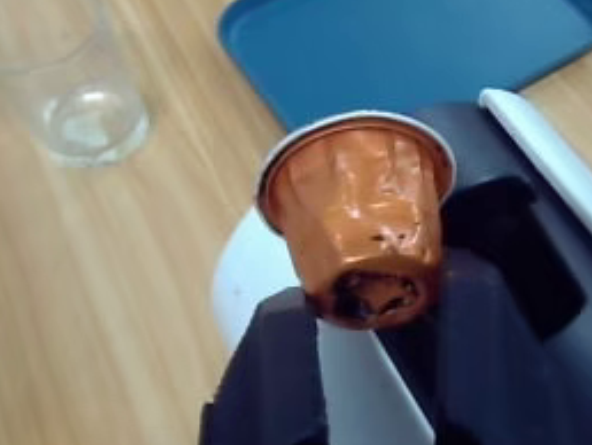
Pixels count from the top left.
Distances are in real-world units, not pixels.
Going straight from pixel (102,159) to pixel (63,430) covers 168 millimetres.
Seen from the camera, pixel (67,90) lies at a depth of 406 millimetres.
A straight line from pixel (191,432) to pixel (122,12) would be 310 millimetres long.
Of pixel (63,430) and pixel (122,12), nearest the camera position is pixel (63,430).
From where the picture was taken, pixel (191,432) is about 342 millimetres away.
